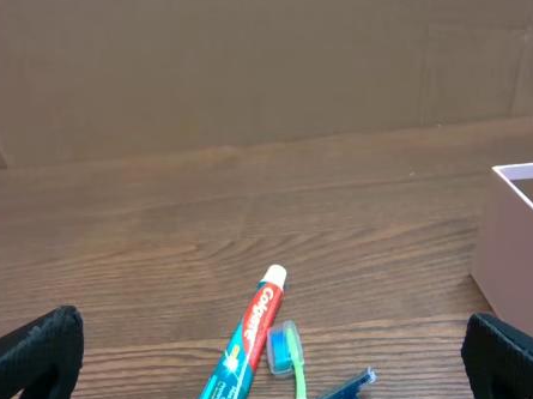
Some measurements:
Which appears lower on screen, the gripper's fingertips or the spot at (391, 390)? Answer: The spot at (391, 390).
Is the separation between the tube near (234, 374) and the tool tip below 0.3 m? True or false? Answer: True.
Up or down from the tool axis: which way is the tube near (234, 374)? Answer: Down.
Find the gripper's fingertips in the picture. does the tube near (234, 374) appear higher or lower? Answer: Lower.
